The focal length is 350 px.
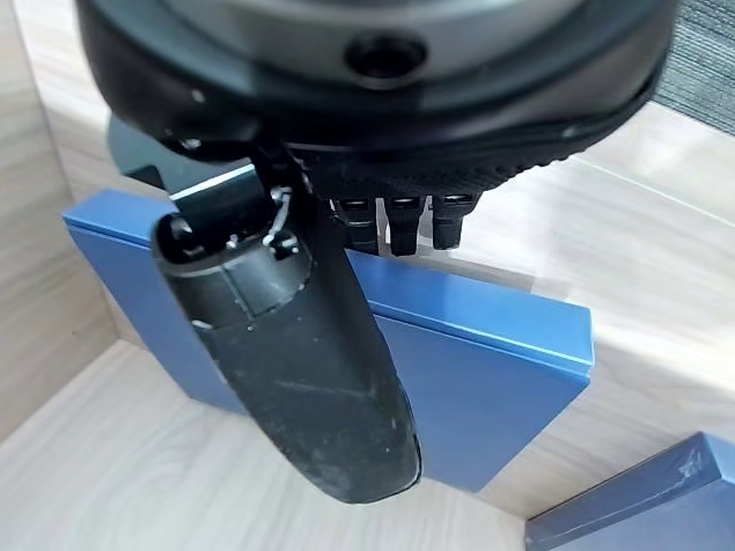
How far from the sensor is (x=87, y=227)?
0.163 meters

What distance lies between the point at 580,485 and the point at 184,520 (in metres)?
0.328

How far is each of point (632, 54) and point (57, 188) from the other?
1.111 ft

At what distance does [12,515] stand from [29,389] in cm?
9.9

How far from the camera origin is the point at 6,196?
22.8 centimetres

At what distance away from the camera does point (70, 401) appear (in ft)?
1.072

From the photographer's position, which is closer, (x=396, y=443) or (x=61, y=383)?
(x=396, y=443)

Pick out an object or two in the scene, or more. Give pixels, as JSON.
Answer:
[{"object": "pale wooden shelf", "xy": [138, 462]}, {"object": "blue folder", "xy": [484, 381]}]

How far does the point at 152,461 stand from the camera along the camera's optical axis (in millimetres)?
306

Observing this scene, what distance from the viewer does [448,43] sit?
0.142ft

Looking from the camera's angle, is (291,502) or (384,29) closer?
(384,29)

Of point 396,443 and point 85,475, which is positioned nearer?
point 396,443

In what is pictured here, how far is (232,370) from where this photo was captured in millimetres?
65

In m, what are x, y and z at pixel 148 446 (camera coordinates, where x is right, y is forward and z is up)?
(-0.201, 0.314, -0.157)

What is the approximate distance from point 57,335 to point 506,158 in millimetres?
395

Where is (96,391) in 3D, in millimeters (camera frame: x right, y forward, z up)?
(-268, 339, -115)

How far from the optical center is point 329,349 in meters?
0.067

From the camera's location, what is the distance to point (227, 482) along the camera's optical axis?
0.305m
